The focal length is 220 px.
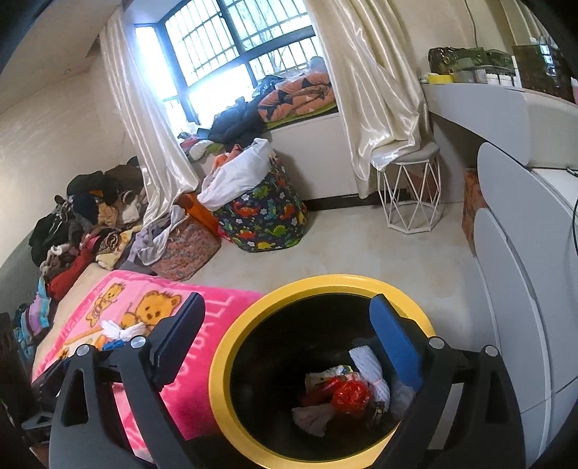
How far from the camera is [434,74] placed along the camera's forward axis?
661 mm

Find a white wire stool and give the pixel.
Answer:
(412, 194)

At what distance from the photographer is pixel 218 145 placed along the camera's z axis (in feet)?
5.077

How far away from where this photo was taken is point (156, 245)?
1.268 m

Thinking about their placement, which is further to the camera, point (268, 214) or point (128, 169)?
point (128, 169)

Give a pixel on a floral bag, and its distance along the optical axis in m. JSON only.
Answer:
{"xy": [184, 248], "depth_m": 1.402}

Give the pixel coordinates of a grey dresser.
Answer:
[517,270]

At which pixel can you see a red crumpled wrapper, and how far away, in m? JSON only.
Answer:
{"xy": [349, 393], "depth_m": 0.294}

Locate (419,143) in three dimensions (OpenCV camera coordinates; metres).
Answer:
(0.591, -0.417, 0.805)

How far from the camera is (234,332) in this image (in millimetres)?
286

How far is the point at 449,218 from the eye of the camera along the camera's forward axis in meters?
1.020

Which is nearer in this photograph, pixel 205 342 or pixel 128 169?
pixel 205 342

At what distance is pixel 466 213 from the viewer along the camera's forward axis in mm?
821

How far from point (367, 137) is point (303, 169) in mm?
508

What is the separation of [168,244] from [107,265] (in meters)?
0.599

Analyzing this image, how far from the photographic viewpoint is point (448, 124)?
84.5 cm

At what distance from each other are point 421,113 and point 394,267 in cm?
77.3

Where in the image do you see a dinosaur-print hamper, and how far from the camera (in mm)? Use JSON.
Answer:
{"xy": [266, 216], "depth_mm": 1204}

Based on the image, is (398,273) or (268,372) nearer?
(268,372)

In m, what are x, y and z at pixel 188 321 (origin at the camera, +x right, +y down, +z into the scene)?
(-0.048, 0.041, 0.094)

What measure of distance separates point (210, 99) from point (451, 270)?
2.621 m

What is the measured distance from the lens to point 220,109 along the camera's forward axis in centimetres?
204.3
